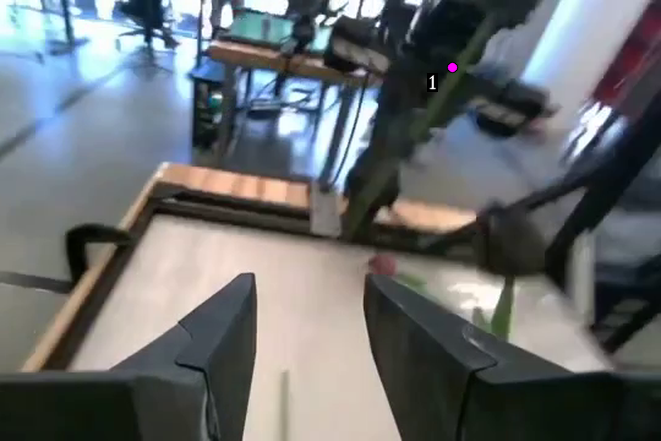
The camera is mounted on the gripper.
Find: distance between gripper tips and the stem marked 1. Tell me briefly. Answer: The distance from the fingertips to the stem marked 1 is 319 mm.
